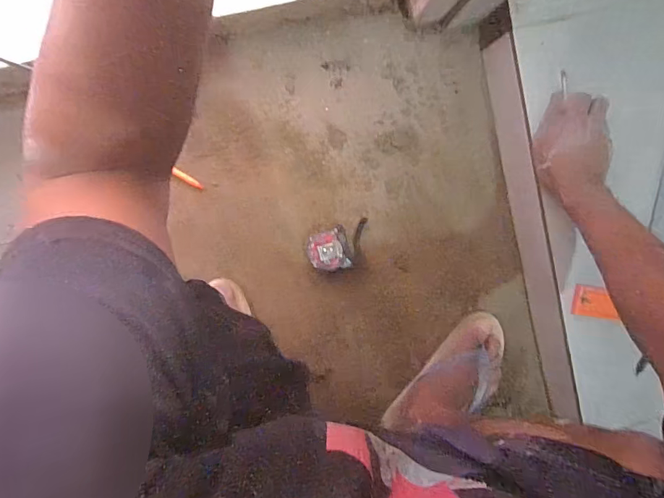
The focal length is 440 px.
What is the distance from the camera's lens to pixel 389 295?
705 millimetres

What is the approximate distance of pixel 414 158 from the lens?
2.227ft

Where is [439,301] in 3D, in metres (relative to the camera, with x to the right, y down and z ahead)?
(0.174, 0.084, 0.711)

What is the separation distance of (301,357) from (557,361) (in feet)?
1.305

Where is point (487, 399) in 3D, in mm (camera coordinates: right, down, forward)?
(241, 234, 685)

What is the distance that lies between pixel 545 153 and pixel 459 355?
0.330 meters

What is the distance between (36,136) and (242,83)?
0.438 meters

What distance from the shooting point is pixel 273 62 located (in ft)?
2.091

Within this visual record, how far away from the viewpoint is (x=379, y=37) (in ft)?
2.110

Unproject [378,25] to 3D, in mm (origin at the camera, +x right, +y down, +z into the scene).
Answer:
(68, -324, 639)

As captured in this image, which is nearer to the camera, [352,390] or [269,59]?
[269,59]

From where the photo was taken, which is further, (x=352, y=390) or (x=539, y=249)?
(x=352, y=390)

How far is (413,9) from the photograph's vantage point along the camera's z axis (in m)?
0.602

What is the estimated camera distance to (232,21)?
0.602 m

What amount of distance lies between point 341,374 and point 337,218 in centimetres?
25.1

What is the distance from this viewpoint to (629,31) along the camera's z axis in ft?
1.924

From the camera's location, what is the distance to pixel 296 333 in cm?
69.7

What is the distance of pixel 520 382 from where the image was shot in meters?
0.770

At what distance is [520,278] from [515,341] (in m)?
0.108

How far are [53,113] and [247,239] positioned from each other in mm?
452
